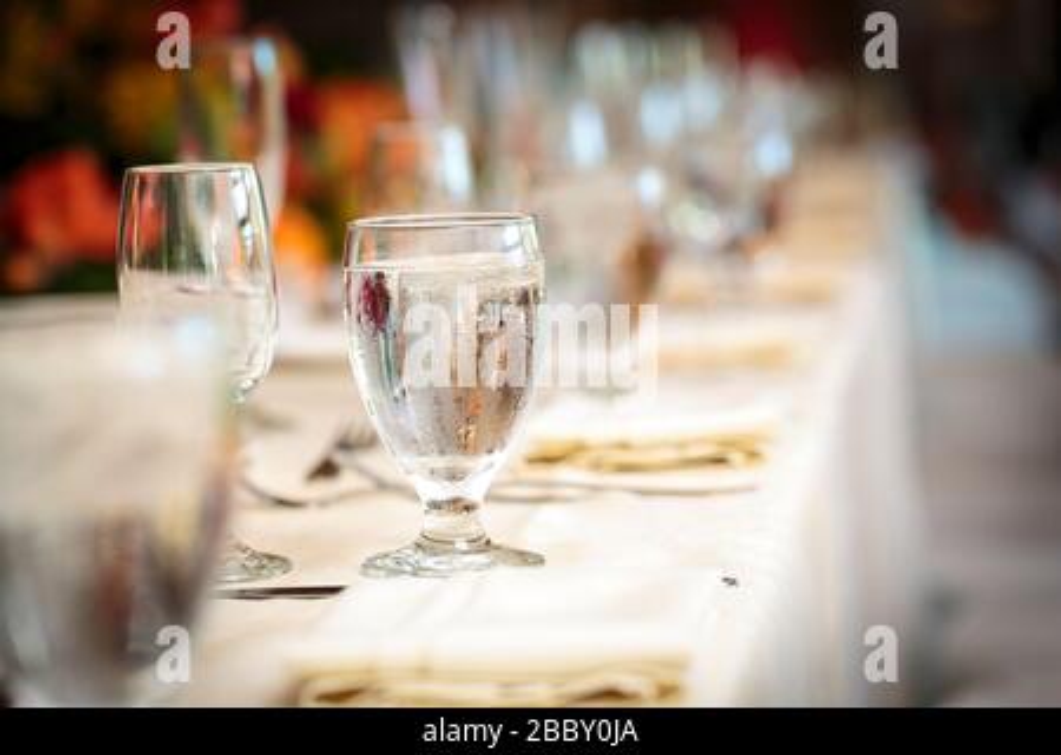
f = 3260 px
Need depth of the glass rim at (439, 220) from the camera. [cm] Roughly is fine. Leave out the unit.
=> 138
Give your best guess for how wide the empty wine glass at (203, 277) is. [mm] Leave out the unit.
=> 66
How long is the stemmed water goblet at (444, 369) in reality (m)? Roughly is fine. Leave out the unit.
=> 0.15
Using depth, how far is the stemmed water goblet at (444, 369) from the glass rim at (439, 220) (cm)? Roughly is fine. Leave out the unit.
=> 8
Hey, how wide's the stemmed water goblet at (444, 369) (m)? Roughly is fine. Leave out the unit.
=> 0.07
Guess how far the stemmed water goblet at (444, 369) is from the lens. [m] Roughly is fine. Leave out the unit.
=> 1.33
